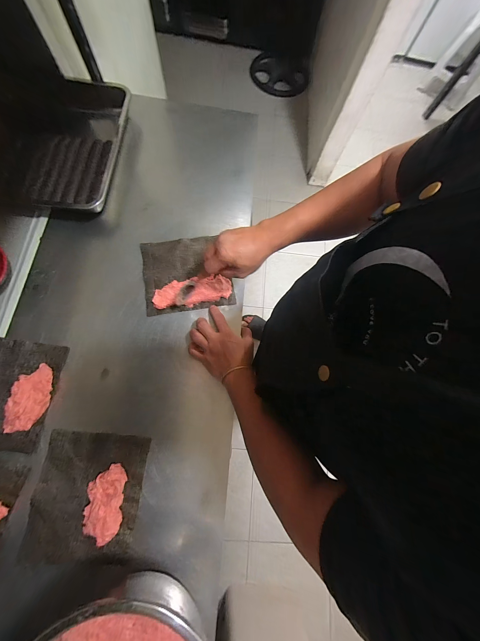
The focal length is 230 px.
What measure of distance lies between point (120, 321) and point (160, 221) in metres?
0.262

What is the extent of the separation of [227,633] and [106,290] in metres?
1.309

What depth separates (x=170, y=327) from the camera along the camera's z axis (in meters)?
0.503

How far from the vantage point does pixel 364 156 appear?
2030mm

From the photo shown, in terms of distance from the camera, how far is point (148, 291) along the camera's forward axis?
51.2cm

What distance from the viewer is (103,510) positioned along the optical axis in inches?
15.03

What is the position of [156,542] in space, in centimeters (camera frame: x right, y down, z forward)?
(-15.2, 40.4, 41.1)

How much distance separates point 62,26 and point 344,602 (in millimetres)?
1100

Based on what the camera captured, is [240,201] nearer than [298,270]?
Yes

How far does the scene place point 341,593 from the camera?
0.205m

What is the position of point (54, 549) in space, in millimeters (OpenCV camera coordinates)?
(-305, 377, 371)

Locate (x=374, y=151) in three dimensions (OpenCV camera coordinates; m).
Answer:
(1.204, -1.507, 2.012)

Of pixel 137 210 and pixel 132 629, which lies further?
pixel 137 210

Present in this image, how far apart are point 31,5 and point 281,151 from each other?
1438 millimetres

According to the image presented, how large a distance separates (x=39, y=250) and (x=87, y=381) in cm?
31.8

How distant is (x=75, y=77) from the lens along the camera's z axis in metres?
0.584

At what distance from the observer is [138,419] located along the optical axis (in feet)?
1.455

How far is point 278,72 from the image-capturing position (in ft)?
5.950

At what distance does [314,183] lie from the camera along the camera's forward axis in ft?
5.175

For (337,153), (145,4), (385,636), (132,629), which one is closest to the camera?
(385,636)

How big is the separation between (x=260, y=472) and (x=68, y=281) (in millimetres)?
538

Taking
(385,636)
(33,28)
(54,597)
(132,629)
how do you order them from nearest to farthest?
(385,636), (132,629), (54,597), (33,28)

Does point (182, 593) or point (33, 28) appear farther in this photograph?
point (33, 28)
